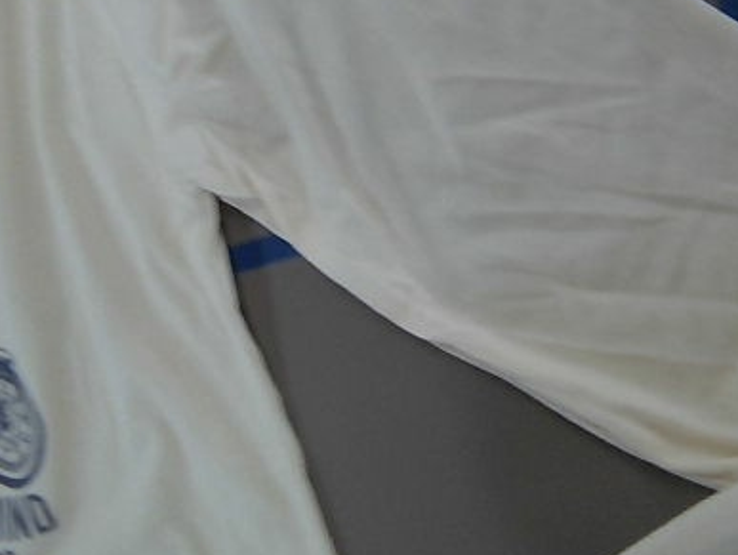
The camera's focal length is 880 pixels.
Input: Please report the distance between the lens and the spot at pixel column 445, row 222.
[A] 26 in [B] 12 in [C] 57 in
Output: B
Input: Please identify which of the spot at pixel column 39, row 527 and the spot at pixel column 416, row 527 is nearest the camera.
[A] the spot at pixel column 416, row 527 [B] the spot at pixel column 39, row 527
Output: A
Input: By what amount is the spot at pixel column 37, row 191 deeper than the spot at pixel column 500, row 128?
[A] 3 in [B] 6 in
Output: A
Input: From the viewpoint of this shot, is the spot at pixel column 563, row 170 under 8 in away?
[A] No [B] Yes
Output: A
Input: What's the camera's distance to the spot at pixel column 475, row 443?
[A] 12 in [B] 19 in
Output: A
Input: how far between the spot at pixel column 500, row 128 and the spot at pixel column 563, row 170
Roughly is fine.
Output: 1 in
